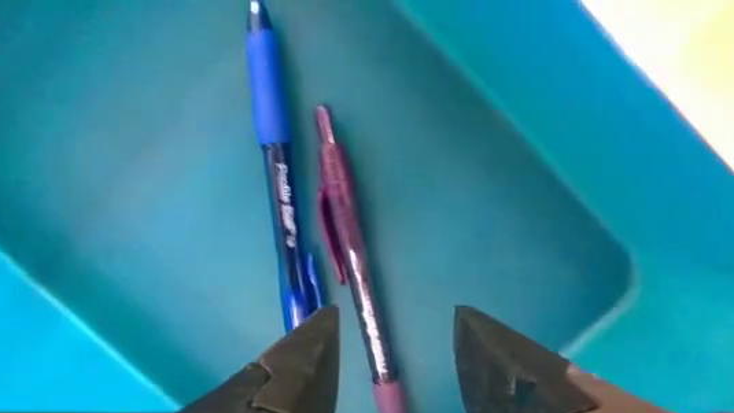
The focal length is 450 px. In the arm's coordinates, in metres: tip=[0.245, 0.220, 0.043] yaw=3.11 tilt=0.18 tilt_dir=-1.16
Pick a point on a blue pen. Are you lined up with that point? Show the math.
Blue pen: at (270, 179)
Where the gripper would land: (403, 275)
Gap right in the image ≈ -0.045 m
Gap up in the image ≈ 0.035 m
Image right, in the arm's axes = (cos(yaw), sin(yaw)) = (cos(3.11), sin(3.11)) = (-1.000, 0.032)
Image up, in the arm's axes = (-sin(yaw), cos(yaw)) = (-0.032, -1.000)
Move = gap right * image right + gap up * image up = -0.045 * (-1.000, 0.032) + 0.035 * (-0.032, -1.000) = (0.044, -0.036) m
Goal = tip + move = (0.245, 0.220) + (0.044, -0.036) = (0.289, 0.184) m
Length of the move = sqrt(0.044^2 + (-0.036)^2) = 0.057 m
Lined up (within 0.02 m)? 0.057 >= 0.02, so no
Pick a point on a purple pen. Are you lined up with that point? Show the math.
Purple pen: at (354, 280)
Where the gripper would land: (403, 275)
Gap right in the image ≈ -0.018 m
Gap up in the image ≈ -0.002 m
Image right, in the arm's axes = (cos(yaw), sin(yaw)) = (cos(3.11), sin(3.11)) = (-1.000, 0.032)
Image up, in the arm's axes = (-sin(yaw), cos(yaw)) = (-0.032, -1.000)
Move = gap right * image right + gap up * image up = -0.018 * (-1.000, 0.032) + (-0.002) * (-0.032, -1.000) = (0.018, 0.001) m
Goal = tip + move = (0.245, 0.220) + (0.018, 0.001) = (0.263, 0.221) m
Length of the move = sqrt(0.018^2 + 0.001^2) = 0.018 m
Lined up (within 0.02 m)? 0.018 < 0.02, so yes
